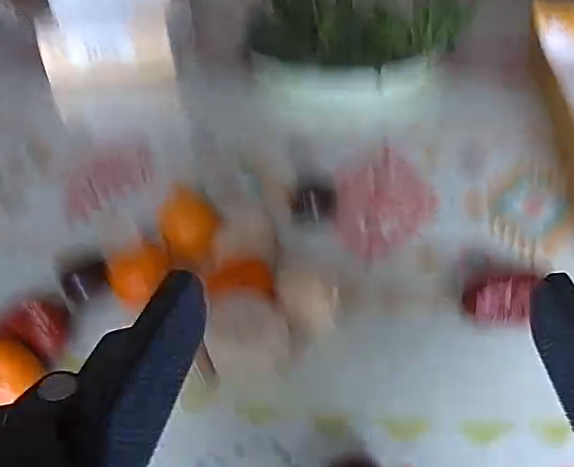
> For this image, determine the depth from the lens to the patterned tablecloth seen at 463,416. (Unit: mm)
~206 mm
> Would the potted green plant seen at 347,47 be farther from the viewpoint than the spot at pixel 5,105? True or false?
False
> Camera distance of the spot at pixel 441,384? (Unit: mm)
~220 mm
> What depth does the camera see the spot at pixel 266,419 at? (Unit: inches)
~9 in
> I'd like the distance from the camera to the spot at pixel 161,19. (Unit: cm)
~44 cm
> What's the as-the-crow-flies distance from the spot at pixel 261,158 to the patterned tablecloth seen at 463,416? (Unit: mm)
~217 mm
